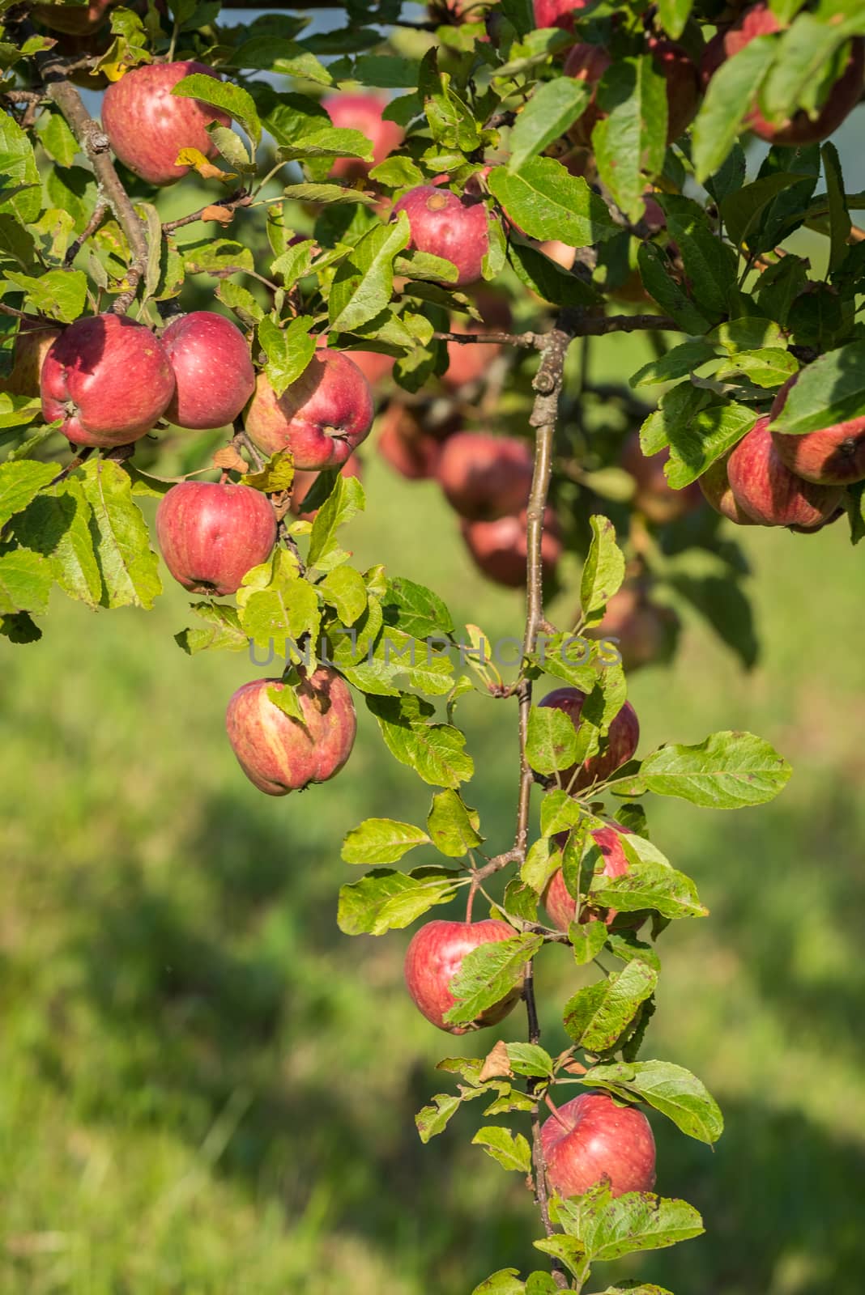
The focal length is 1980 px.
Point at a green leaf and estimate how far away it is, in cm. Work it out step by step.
Position in the image: (631, 129)
Opposite edges: (628, 218), (636, 57)
Apparent size = sqrt((636 - 628)^2 + (218 - 57)^2) = 161 px
Physical size: about 7.8 cm
Depth = focal length * physical size / apparent size = 1980 * 7.8 / 161 = 95.9 cm
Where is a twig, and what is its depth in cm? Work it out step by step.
Position in the image: (101, 170)
Opposite edges: (49, 53), (138, 289)
Apparent size = sqrt((138 - 49)^2 + (289 - 53)^2) = 252 px
Physical size: about 15.3 cm
Depth = focal length * physical size / apparent size = 1980 * 15.3 / 252 = 120.2 cm
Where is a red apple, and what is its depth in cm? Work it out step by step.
Position in the image: (106, 381)
Opposite edges: (45, 421), (157, 337)
Apparent size = sqrt((157 - 45)^2 + (421 - 337)^2) = 140 px
Physical size: about 7.8 cm
Depth = focal length * physical size / apparent size = 1980 * 7.8 / 140 = 110.3 cm
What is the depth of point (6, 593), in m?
1.058
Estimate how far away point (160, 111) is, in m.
1.206
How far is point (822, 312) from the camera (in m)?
1.126
